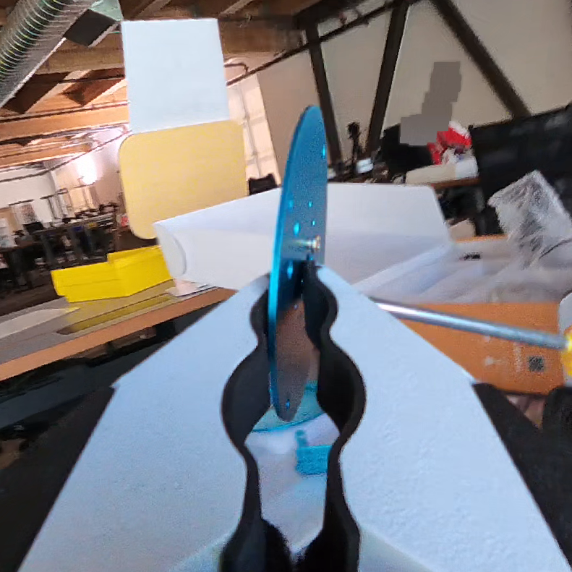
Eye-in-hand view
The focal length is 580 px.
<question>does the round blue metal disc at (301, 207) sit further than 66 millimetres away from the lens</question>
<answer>Yes</answer>
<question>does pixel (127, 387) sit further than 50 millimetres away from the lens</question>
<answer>Yes</answer>
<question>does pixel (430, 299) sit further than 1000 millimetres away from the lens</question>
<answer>No</answer>
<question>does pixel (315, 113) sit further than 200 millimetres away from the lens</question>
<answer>No</answer>
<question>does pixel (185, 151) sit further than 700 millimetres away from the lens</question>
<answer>Yes</answer>
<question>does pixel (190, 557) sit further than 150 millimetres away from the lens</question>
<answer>No</answer>
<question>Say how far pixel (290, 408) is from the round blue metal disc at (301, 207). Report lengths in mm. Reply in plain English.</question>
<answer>The segment joining pixel (290, 408) and the round blue metal disc at (301, 207) has a length of 49 millimetres.</answer>
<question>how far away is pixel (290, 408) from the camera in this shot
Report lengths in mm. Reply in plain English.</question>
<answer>Along the camera's viewing axis, pixel (290, 408) is 144 millimetres out.</answer>
